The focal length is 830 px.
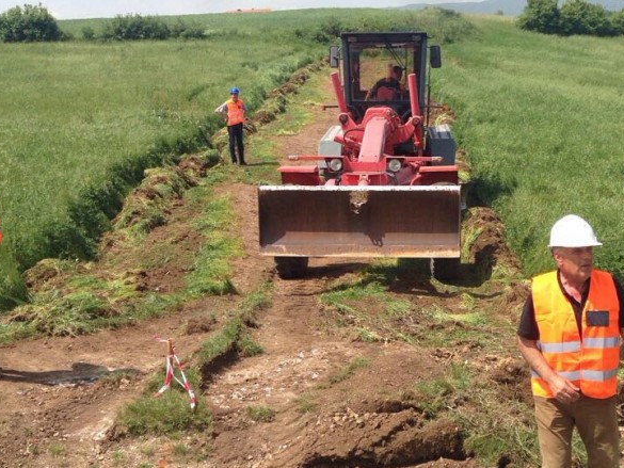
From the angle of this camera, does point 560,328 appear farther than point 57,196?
No

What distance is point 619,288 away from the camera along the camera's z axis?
424 cm

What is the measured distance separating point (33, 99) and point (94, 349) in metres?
18.7

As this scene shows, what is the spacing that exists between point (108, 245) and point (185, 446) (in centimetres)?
621

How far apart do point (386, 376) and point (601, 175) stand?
8647mm

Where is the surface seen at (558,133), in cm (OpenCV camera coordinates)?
(540, -220, 1806)

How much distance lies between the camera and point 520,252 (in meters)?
10.3

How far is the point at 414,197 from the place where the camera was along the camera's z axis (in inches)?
367

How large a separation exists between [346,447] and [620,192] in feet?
26.5

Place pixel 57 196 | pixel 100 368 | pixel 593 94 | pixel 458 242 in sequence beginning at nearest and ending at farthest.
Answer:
1. pixel 100 368
2. pixel 458 242
3. pixel 57 196
4. pixel 593 94

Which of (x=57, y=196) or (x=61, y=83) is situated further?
(x=61, y=83)

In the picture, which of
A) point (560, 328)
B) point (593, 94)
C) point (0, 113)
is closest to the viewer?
point (560, 328)

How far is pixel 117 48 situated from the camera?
48.5m

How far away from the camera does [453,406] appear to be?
5834mm

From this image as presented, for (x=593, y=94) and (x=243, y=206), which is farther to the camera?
(x=593, y=94)

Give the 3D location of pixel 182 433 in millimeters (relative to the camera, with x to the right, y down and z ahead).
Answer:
(-898, 1388, 5808)

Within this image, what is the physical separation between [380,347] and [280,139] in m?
13.2

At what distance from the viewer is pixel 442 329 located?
26.4 ft

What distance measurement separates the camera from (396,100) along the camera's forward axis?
40.3 ft

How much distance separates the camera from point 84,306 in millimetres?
8253

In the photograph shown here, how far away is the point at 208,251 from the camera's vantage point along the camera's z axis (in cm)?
1079

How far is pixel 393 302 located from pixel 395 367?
2.25 m

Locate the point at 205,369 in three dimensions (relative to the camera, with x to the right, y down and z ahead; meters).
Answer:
(-0.86, 1.10, 6.76)
